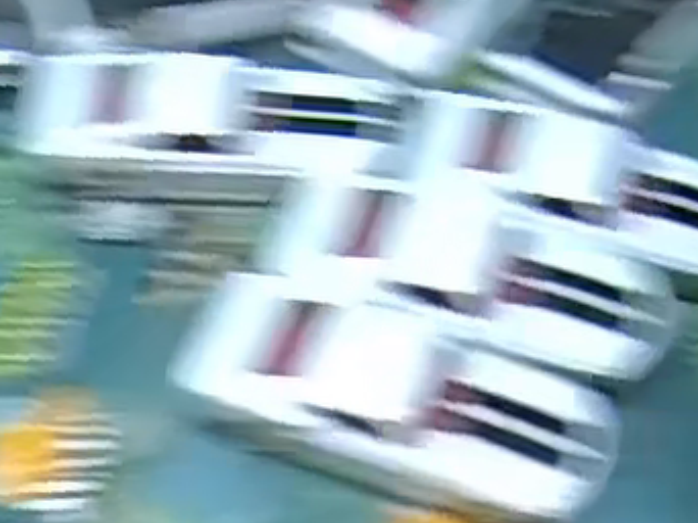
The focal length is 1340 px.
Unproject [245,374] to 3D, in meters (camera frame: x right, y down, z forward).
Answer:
(-0.033, 0.036, 0.427)

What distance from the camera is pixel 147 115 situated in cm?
49.0

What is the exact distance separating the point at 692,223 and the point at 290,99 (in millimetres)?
156

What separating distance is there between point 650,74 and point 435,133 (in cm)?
8.8

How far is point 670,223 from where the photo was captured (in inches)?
18.76

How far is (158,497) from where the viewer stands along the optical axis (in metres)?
0.434

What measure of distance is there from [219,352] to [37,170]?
0.125 meters

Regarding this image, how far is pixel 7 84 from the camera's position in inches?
19.90

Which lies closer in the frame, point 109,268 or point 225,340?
point 225,340

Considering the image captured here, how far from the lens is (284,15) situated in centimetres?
53.5

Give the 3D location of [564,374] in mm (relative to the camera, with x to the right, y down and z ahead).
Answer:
(71, 37, 441)

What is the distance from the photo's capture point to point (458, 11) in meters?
0.534

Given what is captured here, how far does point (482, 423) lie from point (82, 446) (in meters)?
0.133

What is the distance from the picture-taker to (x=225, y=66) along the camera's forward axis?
506 mm

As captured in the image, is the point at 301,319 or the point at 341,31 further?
the point at 341,31

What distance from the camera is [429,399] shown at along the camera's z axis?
0.426 meters

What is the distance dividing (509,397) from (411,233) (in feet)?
0.234

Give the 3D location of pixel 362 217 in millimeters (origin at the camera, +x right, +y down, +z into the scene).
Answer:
(5, -16, 474)

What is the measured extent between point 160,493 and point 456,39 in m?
0.214

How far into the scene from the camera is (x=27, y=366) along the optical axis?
0.462m
